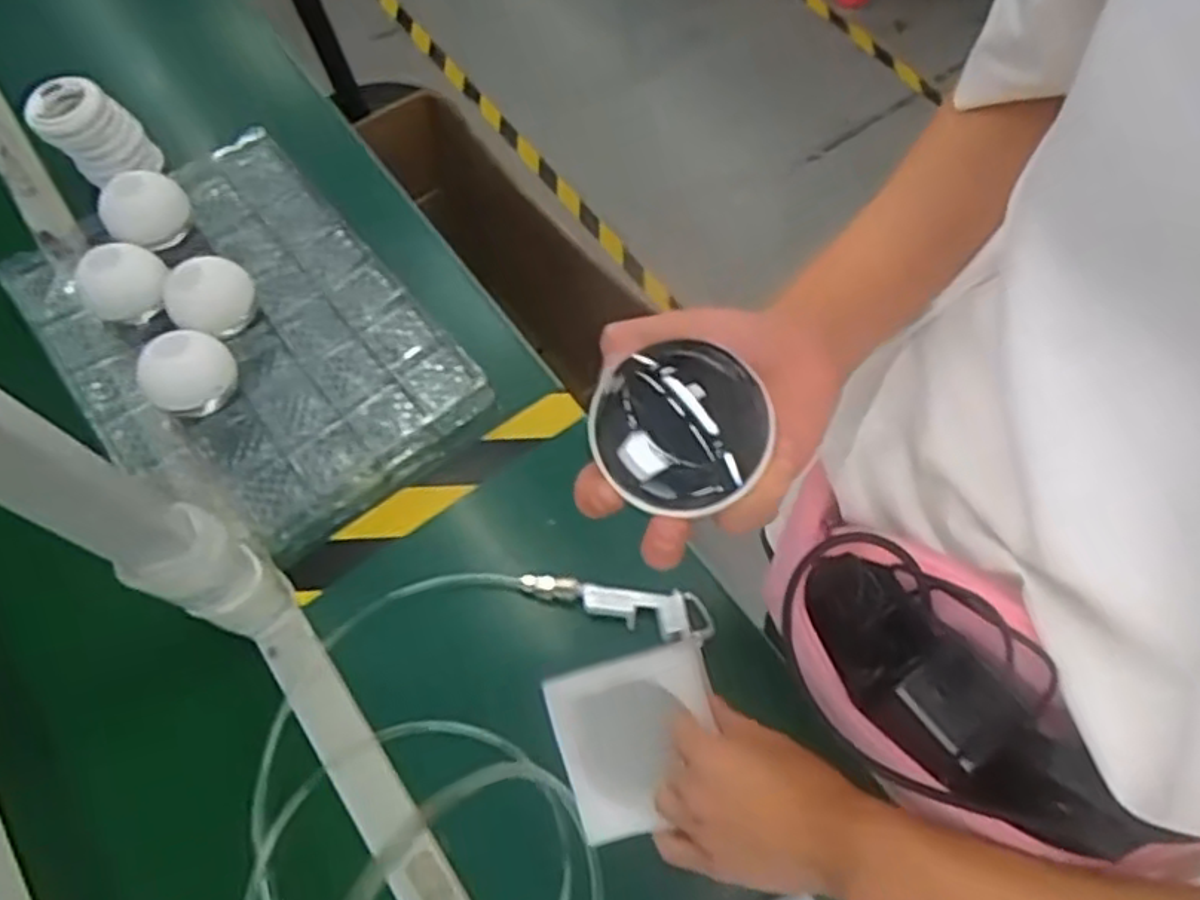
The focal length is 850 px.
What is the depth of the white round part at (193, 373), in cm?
79.3
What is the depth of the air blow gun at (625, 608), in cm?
72.9
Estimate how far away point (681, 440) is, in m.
0.344
